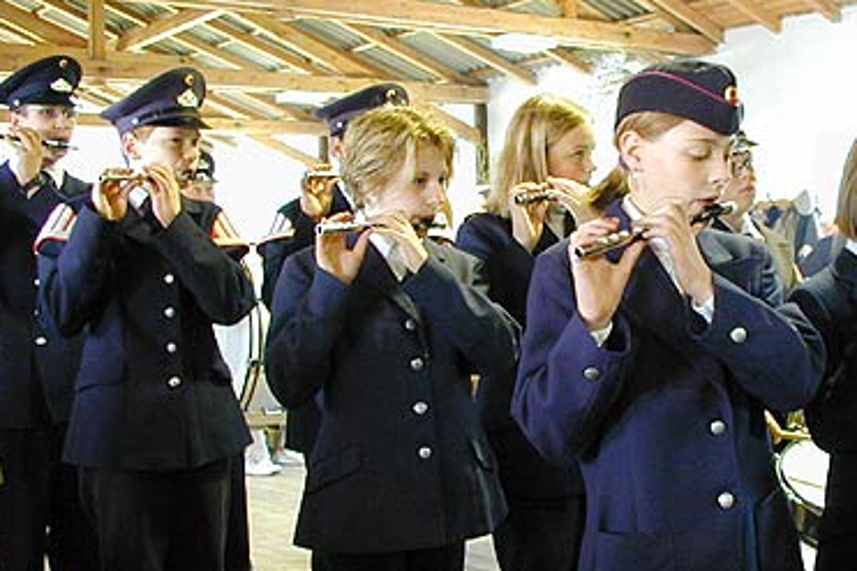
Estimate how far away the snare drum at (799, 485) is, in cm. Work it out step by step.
Endpoints: (806, 437), (806, 544)
Real size ~ 28.5 cm
Apparent size = 544 - 437 = 107 px
Focal length ~ 1310 px
Depth = focal length * real size / apparent size = 1310 * 28.5 / 107 = 348.9 cm
